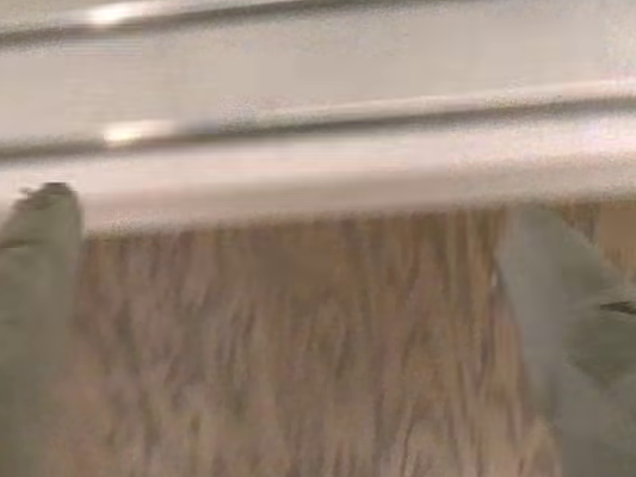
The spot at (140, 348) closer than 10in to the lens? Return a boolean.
false
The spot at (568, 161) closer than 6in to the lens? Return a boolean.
false
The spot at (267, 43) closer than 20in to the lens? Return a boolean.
true
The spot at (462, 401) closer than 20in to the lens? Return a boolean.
true
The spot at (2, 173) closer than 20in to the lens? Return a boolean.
true
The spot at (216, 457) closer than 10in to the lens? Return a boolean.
false
